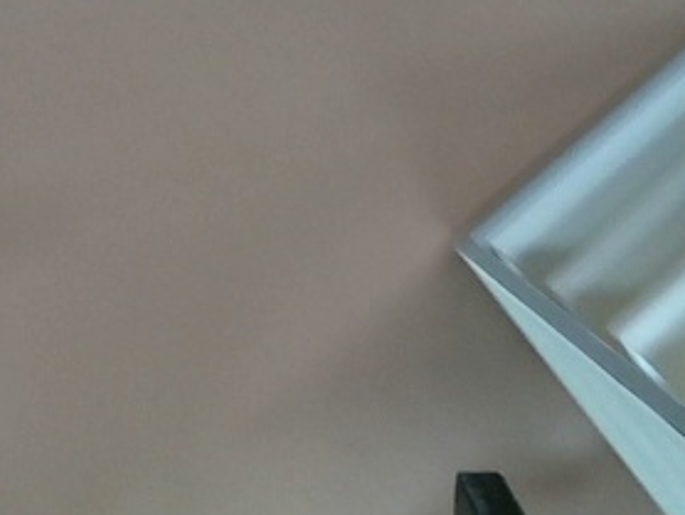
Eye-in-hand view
Along the camera's viewing axis, the spot at (338,363) is 0.658 m out.
Along the camera's viewing axis, the spot at (75,301) is 0.568 m out.
Along the camera's viewing axis, the spot at (45,319) is 0.566 m out.
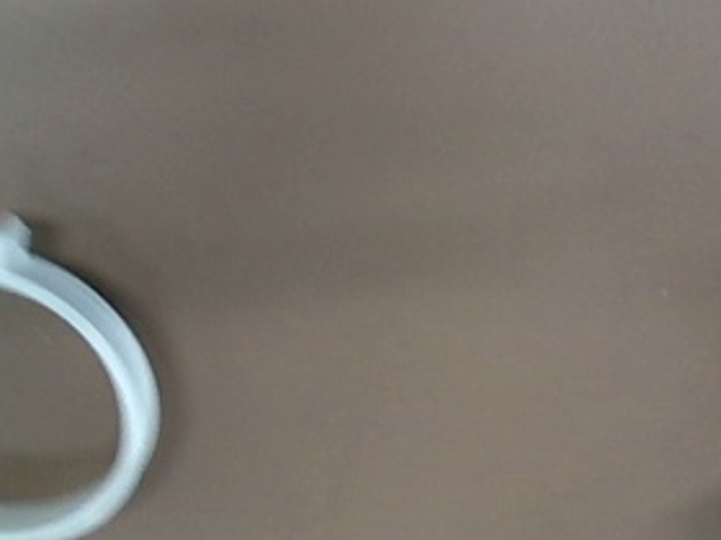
Along the camera's viewing axis, the spot at (325,60) is 0.443 m out.
Along the camera's viewing axis, the spot at (493,389) is 0.496 m out.
Along the camera's viewing axis, the spot at (413,435) is 0.511 m out.
